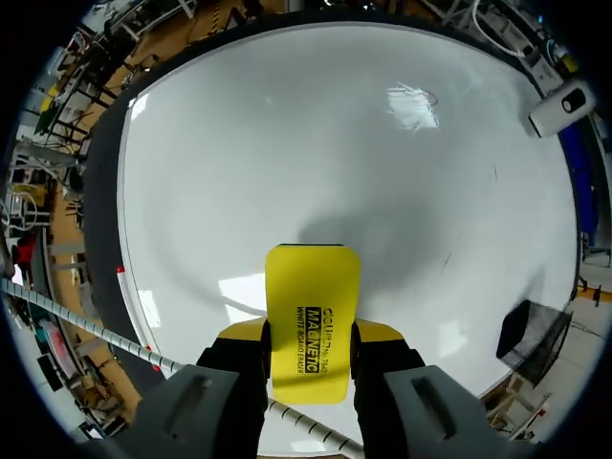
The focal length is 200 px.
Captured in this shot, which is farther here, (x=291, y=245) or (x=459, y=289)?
(x=459, y=289)

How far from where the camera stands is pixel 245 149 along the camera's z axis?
159 millimetres

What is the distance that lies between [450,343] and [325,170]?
8.59 inches

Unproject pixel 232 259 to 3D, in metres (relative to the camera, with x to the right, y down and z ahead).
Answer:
(-0.065, 0.021, 0.159)

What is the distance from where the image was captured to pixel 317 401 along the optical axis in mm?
91

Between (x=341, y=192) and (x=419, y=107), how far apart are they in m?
0.13

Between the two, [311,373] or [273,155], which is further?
[273,155]

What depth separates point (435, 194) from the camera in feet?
0.50

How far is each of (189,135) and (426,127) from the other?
0.24 meters

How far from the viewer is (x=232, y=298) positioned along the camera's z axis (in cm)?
16.0

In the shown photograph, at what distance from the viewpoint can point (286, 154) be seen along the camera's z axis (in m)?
0.16

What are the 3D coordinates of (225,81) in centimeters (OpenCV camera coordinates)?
(-9.4, -16.8, 16.0)

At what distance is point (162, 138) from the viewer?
0.16m

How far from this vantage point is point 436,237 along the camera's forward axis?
15.4 cm

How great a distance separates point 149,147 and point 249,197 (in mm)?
153

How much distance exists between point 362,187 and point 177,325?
22.6cm

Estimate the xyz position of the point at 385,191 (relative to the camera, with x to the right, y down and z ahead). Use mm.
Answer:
(62, -35, 155)

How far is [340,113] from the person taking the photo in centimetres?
15.6

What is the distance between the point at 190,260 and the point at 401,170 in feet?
0.67

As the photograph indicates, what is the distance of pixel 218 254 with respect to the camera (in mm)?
160

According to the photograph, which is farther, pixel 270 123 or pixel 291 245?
pixel 270 123
